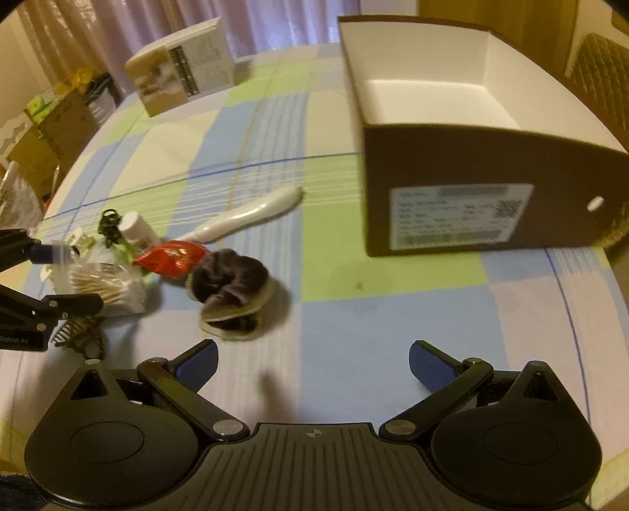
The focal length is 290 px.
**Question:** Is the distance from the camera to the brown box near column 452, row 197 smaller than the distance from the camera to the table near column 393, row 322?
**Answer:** yes

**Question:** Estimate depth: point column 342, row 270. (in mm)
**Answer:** about 229 mm

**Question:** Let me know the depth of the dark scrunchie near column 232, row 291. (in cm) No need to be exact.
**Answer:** about 19 cm

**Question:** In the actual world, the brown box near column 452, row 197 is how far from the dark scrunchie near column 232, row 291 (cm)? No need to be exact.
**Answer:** about 15 cm

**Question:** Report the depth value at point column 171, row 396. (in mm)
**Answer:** about 68 mm

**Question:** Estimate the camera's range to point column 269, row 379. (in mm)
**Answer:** about 192 mm

